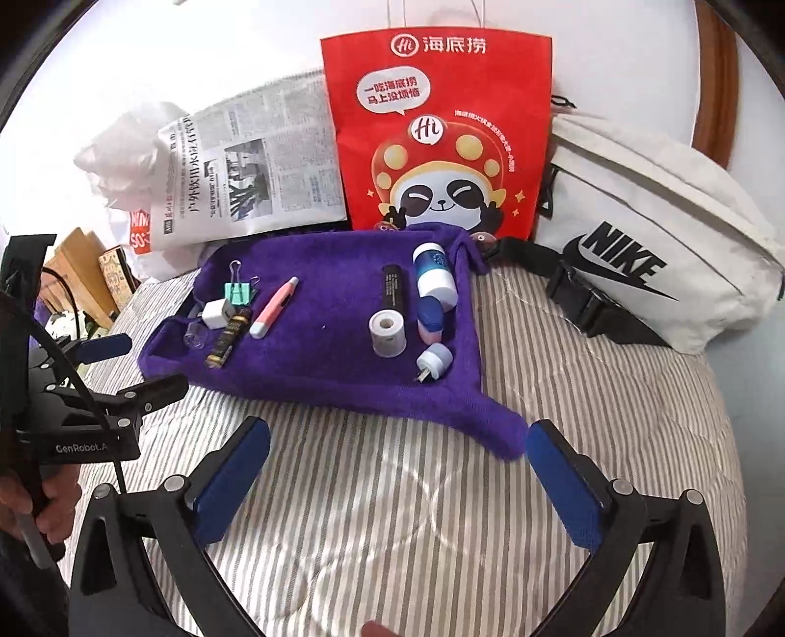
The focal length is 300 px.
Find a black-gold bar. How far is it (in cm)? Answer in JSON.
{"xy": [228, 338], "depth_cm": 28.4}
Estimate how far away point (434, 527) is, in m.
0.174
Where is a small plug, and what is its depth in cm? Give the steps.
Position in the image: (434, 363)
Endpoints: (418, 378), (447, 348)
Size in the image = sqrt((447 - 418)^2 + (378 - 348)^2) = 42 px
Actual size ≈ 3.3 cm
Depth = focal length * actual size / size in the image = 300 * 3.3 / 42 = 23.6 cm
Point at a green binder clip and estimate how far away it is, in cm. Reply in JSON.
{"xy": [240, 290], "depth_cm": 32.2}
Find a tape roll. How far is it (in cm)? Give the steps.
Position in the image: (388, 333)
Endpoints: (384, 309), (390, 358)
Size in the image = sqrt((390 - 384)^2 + (358 - 309)^2) = 49 px
Actual size ≈ 4.2 cm
Depth = focal length * actual size / size in the image = 300 * 4.2 / 49 = 25.7 cm
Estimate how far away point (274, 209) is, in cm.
33.8
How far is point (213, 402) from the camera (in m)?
0.250
